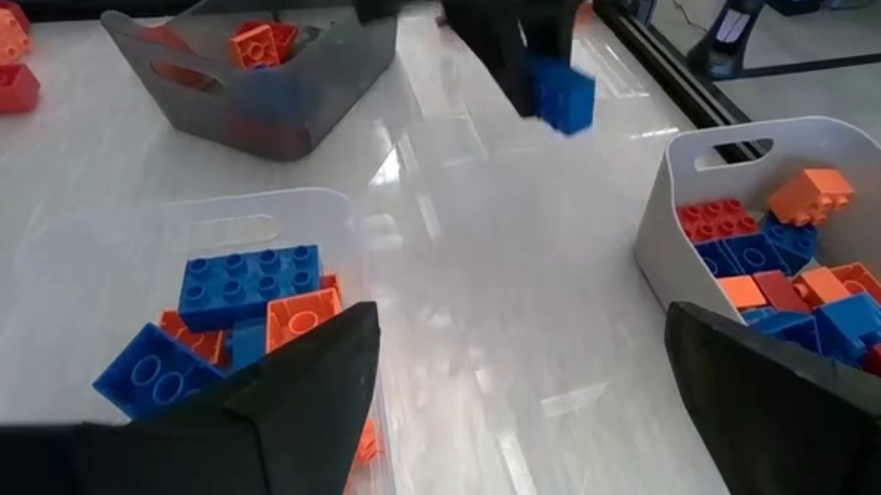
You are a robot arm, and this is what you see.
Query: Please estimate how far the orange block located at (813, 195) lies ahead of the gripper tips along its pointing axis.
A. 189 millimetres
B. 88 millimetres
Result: A
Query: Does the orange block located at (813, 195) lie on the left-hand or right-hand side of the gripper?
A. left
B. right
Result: B
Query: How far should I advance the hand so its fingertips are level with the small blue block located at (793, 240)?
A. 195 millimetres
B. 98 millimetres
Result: A
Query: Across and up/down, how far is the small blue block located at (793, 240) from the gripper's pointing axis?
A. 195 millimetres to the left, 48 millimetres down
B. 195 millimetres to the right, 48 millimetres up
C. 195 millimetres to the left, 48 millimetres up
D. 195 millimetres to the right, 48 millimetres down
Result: D
